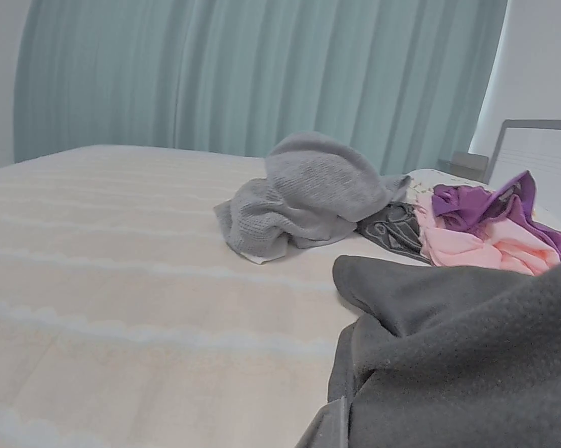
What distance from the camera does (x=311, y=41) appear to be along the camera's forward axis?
127.3 centimetres

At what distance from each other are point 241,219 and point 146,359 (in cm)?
14.1

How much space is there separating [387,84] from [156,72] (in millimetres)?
1284

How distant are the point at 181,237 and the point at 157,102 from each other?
5.037 ft

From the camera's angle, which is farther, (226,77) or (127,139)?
(127,139)

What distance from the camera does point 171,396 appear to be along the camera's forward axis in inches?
4.31

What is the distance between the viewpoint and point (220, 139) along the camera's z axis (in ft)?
4.929

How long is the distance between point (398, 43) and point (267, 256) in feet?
4.951

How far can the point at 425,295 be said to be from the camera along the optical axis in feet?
0.466

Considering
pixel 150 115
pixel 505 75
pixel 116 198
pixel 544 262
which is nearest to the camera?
pixel 544 262

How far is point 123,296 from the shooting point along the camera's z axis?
18.0 cm

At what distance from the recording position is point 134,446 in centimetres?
8.3

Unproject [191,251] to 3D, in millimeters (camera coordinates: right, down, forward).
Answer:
(-86, 25, 255)

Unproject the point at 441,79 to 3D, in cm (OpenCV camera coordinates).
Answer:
(83.5, -86.2, 122.5)

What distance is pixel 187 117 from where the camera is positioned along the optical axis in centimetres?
148.9

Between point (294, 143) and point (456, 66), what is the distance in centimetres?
149.2

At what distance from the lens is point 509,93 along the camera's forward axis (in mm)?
949

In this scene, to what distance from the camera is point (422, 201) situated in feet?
1.140

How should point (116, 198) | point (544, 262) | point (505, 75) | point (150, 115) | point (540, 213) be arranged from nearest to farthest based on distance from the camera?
point (544, 262) < point (116, 198) < point (540, 213) < point (505, 75) < point (150, 115)

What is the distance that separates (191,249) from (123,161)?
2.240 ft

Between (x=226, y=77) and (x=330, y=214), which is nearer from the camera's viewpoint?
(x=330, y=214)

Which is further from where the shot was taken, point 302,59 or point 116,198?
point 302,59

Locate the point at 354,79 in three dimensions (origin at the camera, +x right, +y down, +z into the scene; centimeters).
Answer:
(35.2, -78.0, 129.6)
